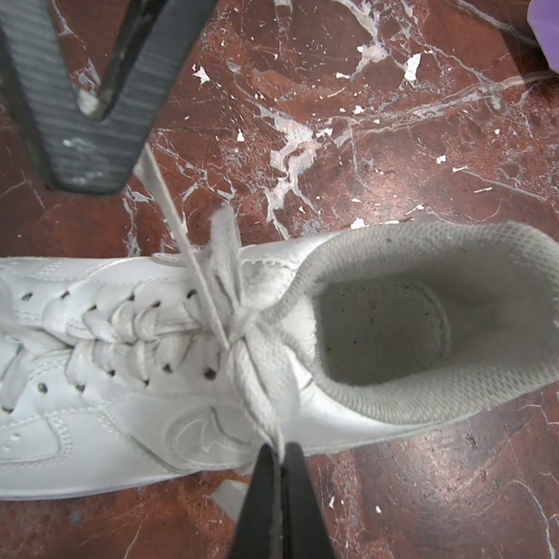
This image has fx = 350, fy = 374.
> how far do I still have to push forward to be even with the shoe at (22, 377)
~0.029 meters
> With depth held fixed, what translation aligns the gripper with the shoe at (22, 377)?
left: 0.086 meters, up: 0.003 meters
